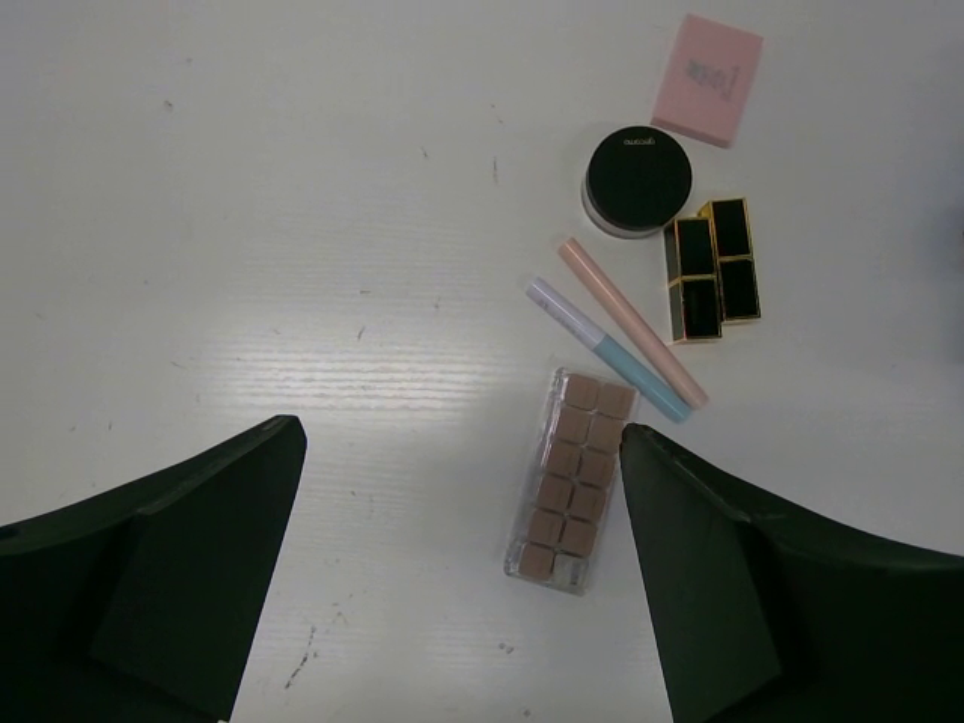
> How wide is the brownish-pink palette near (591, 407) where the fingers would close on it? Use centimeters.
4.6 cm
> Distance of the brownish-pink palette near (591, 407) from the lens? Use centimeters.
35.4 cm
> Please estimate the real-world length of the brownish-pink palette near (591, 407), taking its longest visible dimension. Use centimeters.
12.5 cm
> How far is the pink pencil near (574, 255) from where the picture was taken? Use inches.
14.4 in
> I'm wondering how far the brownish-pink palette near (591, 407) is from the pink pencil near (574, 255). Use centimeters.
9.4 cm
